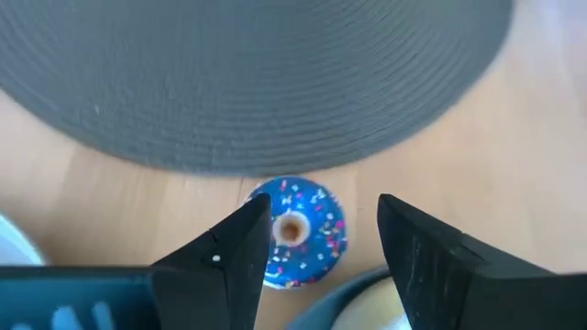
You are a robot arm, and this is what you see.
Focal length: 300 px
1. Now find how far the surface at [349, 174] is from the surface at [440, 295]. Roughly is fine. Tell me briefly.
roughly 9 centimeters
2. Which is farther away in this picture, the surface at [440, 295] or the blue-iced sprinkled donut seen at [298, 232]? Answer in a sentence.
That would be the blue-iced sprinkled donut seen at [298, 232].
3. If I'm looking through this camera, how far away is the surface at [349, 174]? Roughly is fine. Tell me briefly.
About 15 centimeters from the camera.
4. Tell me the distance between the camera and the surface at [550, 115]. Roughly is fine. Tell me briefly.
Looks like 18 centimeters.
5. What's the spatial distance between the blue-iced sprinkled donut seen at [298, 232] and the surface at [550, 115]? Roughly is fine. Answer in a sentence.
My estimate is 17 centimeters.
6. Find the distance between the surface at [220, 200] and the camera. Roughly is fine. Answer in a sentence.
I'd say 14 centimeters.
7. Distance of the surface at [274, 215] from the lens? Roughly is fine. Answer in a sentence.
The surface at [274, 215] sits about 12 centimeters away.
